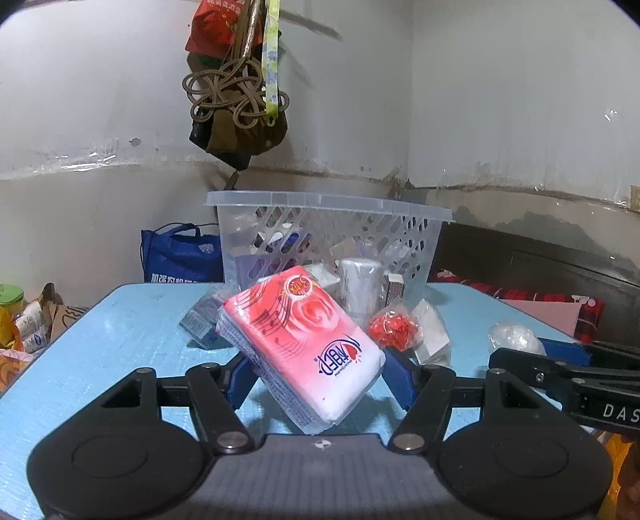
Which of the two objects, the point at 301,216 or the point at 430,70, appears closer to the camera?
the point at 301,216

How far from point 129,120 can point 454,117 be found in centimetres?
128.3

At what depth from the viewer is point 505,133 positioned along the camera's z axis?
2.977 ft

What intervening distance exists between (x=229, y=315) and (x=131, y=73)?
3.351 ft

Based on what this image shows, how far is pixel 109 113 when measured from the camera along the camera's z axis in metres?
0.640

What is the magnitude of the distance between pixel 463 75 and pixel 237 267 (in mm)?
1380

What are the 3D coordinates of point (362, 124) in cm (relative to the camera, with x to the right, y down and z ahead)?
(18.9, -69.1, 115.6)

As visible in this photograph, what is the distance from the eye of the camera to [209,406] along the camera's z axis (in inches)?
2.95

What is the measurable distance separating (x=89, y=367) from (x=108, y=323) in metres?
0.090

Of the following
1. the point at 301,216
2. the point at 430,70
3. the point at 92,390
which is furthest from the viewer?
the point at 430,70

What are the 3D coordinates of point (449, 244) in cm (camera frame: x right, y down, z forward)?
(53.1, -16.3, 113.5)

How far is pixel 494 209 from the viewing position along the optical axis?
3.300 ft

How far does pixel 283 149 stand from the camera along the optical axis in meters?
1.008

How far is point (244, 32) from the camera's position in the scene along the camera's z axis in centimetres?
61.4

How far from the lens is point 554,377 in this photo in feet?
0.366

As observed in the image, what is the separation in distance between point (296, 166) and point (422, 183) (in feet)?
2.044

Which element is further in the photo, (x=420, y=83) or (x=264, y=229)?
(x=420, y=83)

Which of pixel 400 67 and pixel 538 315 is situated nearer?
pixel 538 315

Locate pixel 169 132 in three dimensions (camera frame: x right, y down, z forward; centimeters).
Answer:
(-47.4, -48.0, 77.2)

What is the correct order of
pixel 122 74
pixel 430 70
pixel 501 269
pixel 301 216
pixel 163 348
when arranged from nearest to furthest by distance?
pixel 163 348 < pixel 301 216 < pixel 122 74 < pixel 501 269 < pixel 430 70

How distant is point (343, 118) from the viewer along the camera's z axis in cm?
109.9

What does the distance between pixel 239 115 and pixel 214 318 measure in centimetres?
64.7

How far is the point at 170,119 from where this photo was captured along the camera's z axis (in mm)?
760
